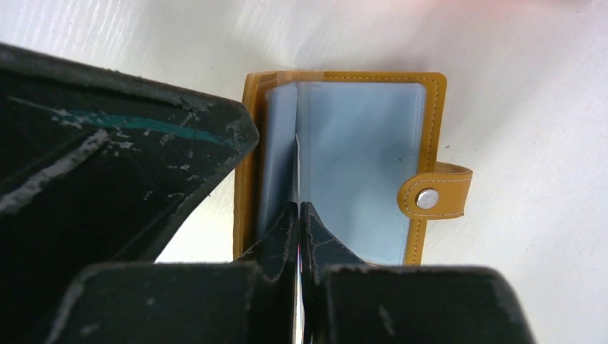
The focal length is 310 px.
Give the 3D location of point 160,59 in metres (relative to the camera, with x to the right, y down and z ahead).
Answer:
(-0.075, -0.061, 0.164)

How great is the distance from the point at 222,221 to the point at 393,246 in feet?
0.333

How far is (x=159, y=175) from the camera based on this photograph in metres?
0.062

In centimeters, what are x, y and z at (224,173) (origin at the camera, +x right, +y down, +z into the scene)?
(-1.9, 0.0, 7.7)

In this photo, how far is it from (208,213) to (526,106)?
0.189 metres

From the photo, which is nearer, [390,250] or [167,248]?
[390,250]

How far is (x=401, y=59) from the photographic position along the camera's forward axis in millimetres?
159

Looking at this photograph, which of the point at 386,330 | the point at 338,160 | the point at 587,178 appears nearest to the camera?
the point at 386,330

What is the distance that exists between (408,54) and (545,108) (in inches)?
3.15

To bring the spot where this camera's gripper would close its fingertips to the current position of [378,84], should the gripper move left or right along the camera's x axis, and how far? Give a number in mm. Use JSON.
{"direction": "right", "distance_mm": 36}

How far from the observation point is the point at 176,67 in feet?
0.540

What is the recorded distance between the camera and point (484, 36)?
155mm

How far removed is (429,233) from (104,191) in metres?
0.178

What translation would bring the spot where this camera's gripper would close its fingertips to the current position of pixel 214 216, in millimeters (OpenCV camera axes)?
(-53, 10, 41)

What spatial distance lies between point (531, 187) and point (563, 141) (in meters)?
0.029

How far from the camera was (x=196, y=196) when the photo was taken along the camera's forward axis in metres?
0.071

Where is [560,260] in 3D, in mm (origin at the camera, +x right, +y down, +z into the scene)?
(160, 54, 191)

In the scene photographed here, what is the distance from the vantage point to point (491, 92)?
6.41 inches

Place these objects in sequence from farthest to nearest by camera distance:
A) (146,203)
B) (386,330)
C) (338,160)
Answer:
(338,160), (146,203), (386,330)

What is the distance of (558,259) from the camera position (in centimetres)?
19.0

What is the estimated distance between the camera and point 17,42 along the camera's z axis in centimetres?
16.4

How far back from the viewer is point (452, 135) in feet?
0.558

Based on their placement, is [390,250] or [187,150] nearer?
[187,150]

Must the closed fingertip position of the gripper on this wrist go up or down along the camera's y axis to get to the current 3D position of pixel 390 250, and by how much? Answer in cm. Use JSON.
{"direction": "down", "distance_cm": 2.2}

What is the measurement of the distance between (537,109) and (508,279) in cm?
10.7

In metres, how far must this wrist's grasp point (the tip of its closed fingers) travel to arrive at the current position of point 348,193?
0.025

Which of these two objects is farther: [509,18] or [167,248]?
[167,248]
